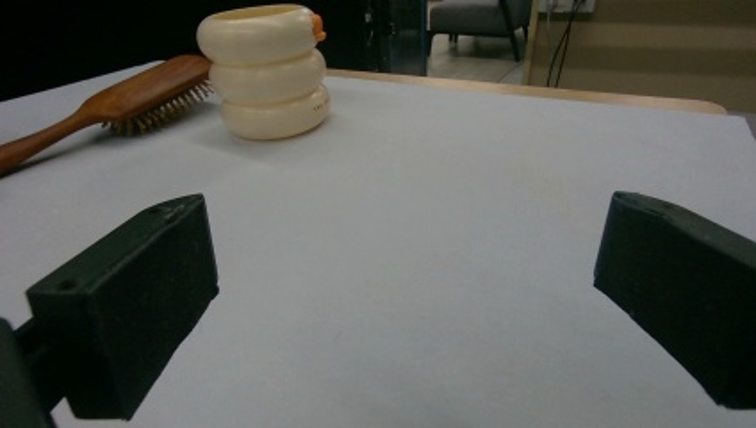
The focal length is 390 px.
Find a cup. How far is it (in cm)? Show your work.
Location: (268, 72)
Edges: (209, 78), (325, 67)
Apparent size = √((325 − 209)² + (78 − 67)²) = 117 px
True size ≈ 9.8 cm
Distance from the camera = focal length × true size ÷ apparent size = 390 × 9.8 ÷ 117 = 32.7 cm
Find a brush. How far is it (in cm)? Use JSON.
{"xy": [115, 98], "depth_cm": 36.2}
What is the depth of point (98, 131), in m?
0.406
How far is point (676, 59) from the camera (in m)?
1.169
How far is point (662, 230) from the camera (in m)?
0.073
